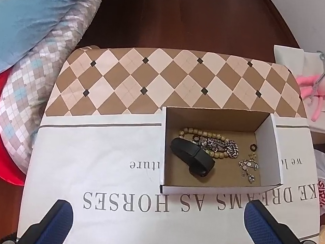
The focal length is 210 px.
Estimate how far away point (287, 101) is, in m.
0.40
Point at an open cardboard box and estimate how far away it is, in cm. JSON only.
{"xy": [268, 140], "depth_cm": 31.3}
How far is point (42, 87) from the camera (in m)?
0.44
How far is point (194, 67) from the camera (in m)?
0.43
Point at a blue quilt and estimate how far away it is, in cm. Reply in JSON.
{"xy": [2, 10], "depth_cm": 32.5}
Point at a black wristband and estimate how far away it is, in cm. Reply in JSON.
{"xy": [191, 155], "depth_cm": 30.5}
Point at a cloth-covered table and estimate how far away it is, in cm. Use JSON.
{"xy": [121, 226], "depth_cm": 31.2}
